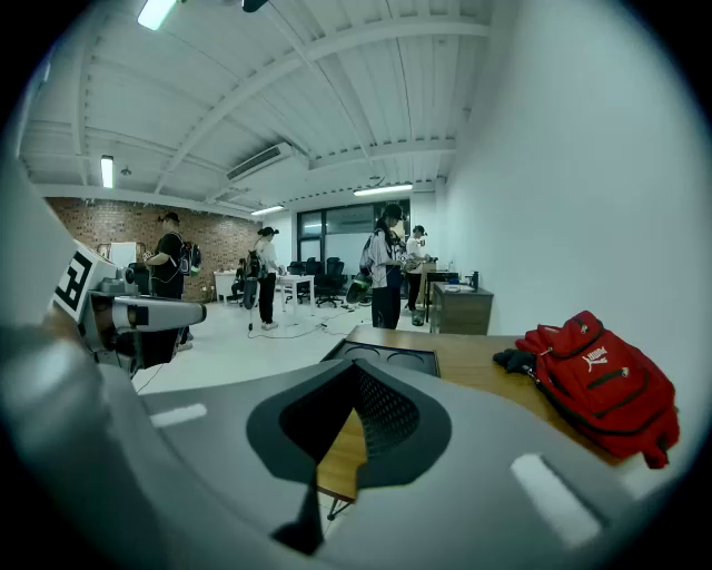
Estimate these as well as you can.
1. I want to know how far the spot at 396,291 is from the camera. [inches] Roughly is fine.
65 in
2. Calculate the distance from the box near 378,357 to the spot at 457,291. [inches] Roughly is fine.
53 in
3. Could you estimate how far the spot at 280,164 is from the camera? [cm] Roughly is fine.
213 cm
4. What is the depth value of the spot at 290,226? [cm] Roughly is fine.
471 cm
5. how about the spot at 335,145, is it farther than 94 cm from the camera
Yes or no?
yes
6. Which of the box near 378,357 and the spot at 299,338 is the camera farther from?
the spot at 299,338
